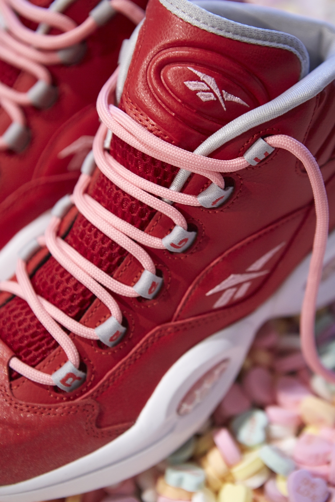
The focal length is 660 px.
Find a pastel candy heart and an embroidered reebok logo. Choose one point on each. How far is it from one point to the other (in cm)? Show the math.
Pastel candy heart: pixel (185, 477), depth ≈ 23.9 cm
Embroidered reebok logo: pixel (242, 280), depth ≈ 23.7 cm
Gap across the image ≈ 7.4 cm
Depth gap = 23.9 − 23.7 = 0.2 cm
Distance = √(gap across the image² + depth gap²) = √(7.4² + 0.2²) = 7.4 cm
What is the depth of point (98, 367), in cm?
22.6
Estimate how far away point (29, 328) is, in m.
0.225
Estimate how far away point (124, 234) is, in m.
0.219
